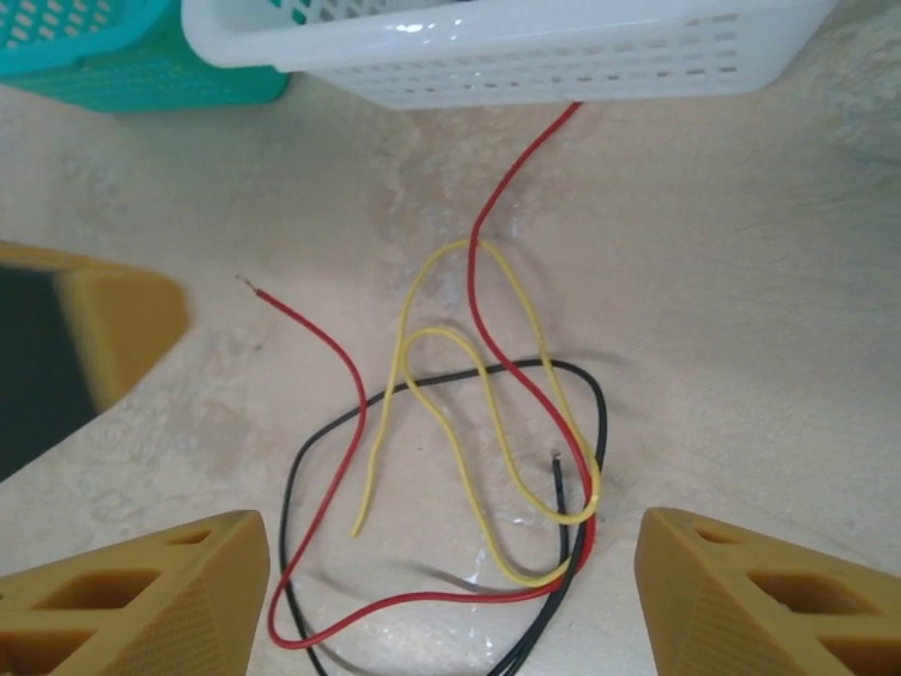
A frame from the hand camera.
In the frame, the white basket at x=399, y=52 relative to the teal basket at x=99, y=55 is on the right.
The vertical direction in the image that takes the gripper toward the teal basket at x=99, y=55 is up.
